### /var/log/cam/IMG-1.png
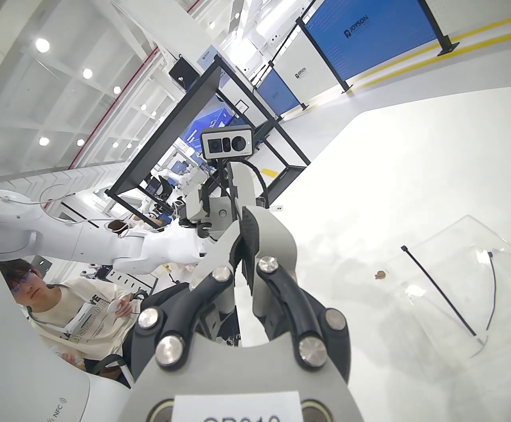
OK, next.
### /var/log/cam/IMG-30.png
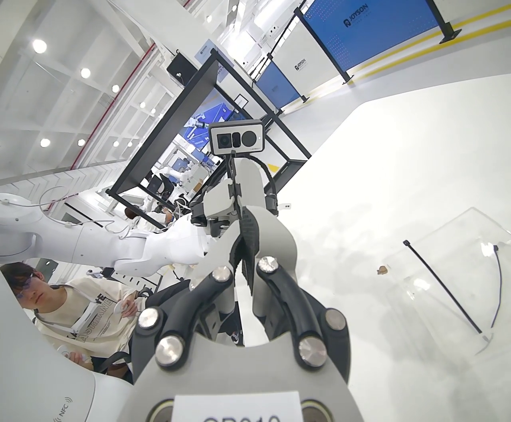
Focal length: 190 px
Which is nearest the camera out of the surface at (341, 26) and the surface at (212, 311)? The surface at (212, 311)
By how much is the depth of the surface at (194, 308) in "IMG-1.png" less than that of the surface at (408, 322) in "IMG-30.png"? 10.9 cm
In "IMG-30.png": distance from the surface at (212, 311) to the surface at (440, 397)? 19.8 cm
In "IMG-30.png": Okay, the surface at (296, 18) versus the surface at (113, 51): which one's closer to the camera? The surface at (296, 18)
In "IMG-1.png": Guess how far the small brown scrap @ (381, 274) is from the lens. 23.1 cm
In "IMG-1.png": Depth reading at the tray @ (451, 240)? 19.5 cm
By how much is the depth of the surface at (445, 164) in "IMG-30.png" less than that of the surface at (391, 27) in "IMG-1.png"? 108.1 cm
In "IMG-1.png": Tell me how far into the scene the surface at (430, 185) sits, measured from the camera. 25.2 cm
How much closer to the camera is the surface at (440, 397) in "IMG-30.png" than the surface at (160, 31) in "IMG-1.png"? 281.0 cm
